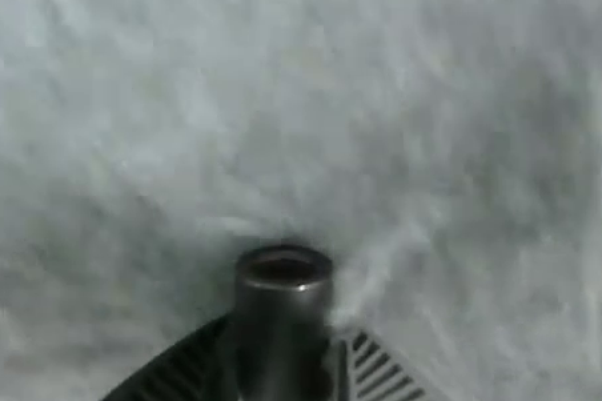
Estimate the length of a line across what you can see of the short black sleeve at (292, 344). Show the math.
Real size ≈ 1.9 cm
Opposite edges: (229, 344), (329, 344)
Size in pixels = 329 - 229 = 100 px
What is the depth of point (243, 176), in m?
0.10
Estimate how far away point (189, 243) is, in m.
0.11
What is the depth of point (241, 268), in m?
0.10
